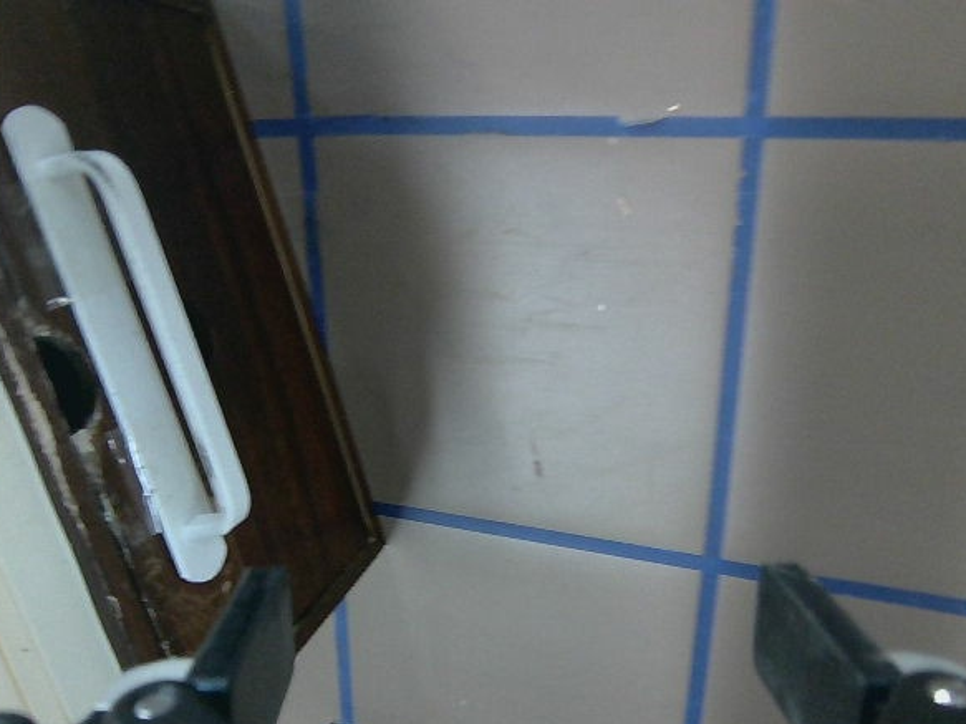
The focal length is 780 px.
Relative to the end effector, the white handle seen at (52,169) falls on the left.
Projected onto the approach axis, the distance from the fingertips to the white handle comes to 15.6 centimetres.
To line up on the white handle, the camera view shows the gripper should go up.
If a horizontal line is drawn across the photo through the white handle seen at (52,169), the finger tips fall below it.
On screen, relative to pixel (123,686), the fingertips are higher.
